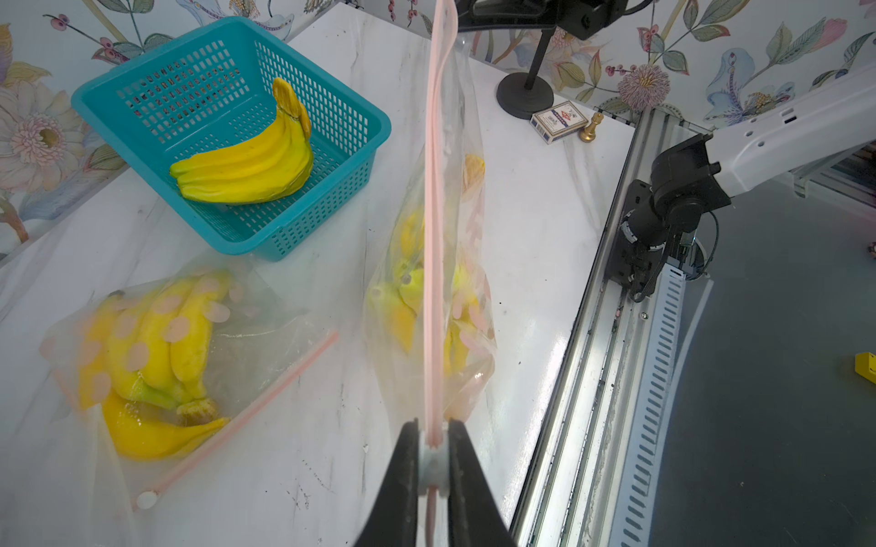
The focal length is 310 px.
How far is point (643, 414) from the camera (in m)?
0.39
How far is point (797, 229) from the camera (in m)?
0.53
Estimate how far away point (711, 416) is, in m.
0.39
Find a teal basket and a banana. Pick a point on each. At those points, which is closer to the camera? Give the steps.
Teal basket: pixel (187, 99), depth ≈ 48.6 cm
Banana: pixel (190, 343), depth ≈ 29.9 cm
Comparison: 29.9 < 48.6
Closer: banana
